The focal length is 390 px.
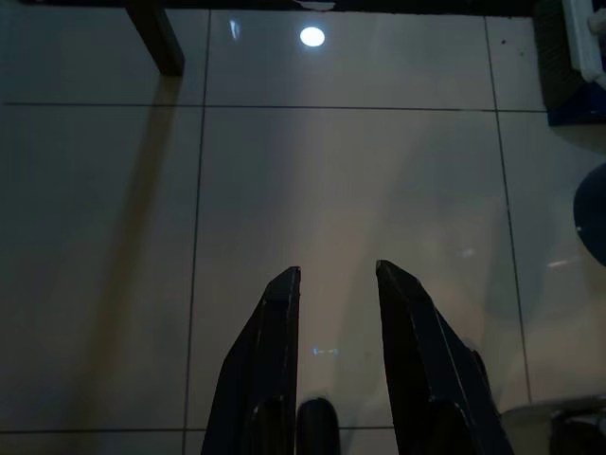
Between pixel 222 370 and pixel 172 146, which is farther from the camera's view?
pixel 172 146

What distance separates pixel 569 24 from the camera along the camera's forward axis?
27.05 inches

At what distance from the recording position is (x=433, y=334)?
78 millimetres

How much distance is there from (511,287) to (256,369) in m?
0.718

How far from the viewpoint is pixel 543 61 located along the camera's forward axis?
750 millimetres

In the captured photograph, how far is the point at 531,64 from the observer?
0.757 m

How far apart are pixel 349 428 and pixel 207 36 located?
2.535 feet

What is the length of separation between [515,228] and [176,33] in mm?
755

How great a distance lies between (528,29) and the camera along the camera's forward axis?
2.522 feet

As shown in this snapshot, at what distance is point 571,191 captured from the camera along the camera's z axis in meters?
0.721

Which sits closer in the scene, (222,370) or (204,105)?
(222,370)

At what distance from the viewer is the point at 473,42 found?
76.6cm

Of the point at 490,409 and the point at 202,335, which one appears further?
the point at 202,335

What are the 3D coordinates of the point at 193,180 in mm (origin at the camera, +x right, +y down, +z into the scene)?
(-206, -90, 708)

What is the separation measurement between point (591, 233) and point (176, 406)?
78.1 centimetres

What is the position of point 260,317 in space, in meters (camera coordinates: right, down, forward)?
(-0.010, 0.020, 0.086)

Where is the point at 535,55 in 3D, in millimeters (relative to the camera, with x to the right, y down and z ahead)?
(462, -349, 761)

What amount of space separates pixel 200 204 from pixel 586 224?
70.4 centimetres

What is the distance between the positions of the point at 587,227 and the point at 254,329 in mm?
801

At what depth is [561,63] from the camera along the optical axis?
2.332ft

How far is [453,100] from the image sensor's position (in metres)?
0.747
